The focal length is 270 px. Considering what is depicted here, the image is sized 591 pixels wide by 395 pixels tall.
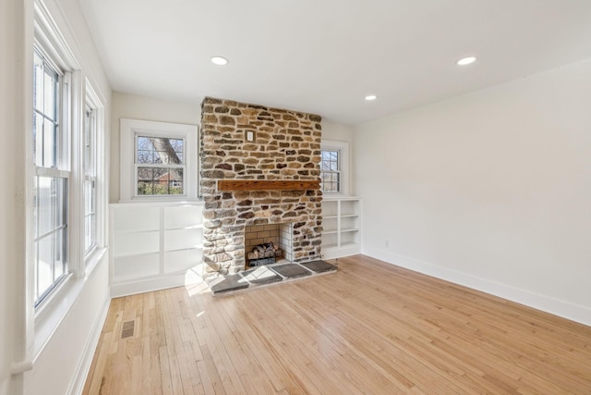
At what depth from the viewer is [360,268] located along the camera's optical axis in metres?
4.42

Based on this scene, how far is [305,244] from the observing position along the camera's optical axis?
461 cm

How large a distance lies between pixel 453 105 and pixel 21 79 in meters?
4.28

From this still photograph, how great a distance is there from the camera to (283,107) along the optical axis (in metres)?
4.23

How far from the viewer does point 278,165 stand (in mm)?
4320

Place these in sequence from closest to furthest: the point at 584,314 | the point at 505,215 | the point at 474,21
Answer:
the point at 474,21 < the point at 584,314 < the point at 505,215

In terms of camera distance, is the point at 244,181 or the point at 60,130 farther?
the point at 244,181

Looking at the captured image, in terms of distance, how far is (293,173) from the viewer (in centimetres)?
446

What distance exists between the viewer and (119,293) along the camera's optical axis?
131 inches

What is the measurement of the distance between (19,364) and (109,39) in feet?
7.89

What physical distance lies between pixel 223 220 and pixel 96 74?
218 centimetres

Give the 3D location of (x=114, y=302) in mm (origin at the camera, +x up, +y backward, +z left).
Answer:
(-1233, -3154, 2114)

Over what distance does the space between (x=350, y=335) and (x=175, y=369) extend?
1469mm

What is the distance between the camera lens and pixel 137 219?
11.8 ft

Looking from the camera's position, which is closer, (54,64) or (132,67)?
(54,64)

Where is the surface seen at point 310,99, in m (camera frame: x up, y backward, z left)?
(1.39, -3.83, -0.22)

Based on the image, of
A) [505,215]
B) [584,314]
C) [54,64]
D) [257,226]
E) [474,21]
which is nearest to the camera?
[54,64]

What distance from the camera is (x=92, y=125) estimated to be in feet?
8.94

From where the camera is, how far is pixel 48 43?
1.50 metres

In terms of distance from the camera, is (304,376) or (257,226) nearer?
(304,376)

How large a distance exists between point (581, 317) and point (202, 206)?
4.46 metres

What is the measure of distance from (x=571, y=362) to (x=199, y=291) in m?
3.67

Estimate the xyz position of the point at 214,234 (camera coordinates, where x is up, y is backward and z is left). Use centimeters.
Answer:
(-53, -383, 115)
